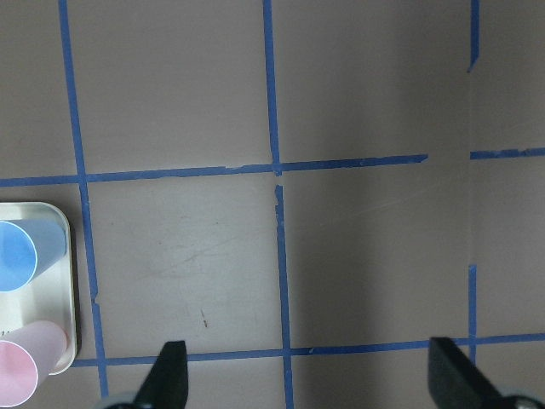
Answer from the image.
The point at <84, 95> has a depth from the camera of 18.7in.
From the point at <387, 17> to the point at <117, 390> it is 22.8in.
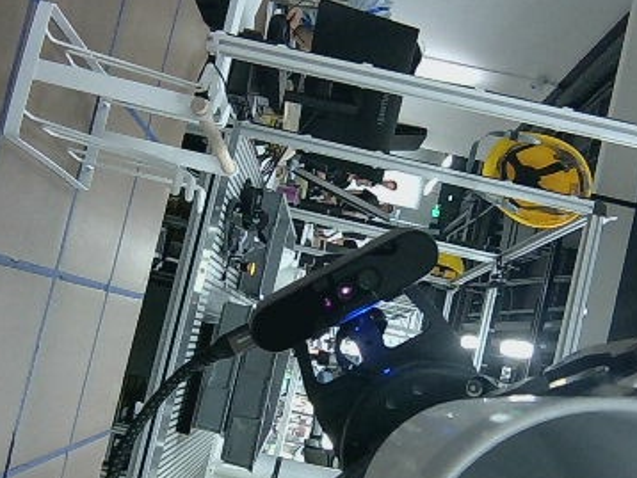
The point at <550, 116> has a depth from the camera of 59.3in.
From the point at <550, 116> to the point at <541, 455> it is 54.2in.
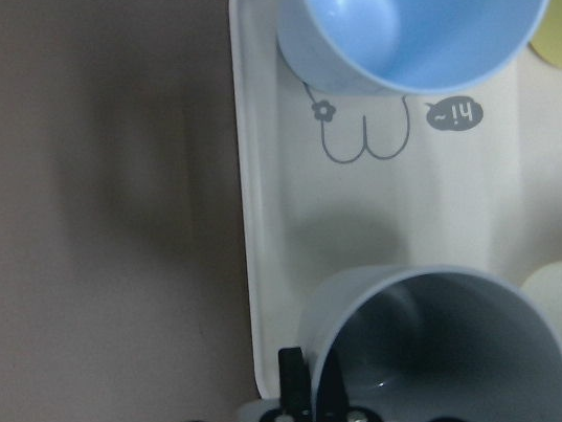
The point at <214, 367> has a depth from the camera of 8.7in.
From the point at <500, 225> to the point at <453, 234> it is 1.0in.
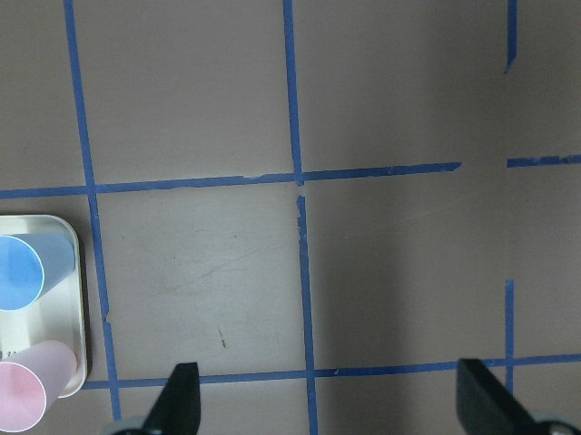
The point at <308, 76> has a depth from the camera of 18.4in.
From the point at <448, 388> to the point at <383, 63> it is 15.4in.
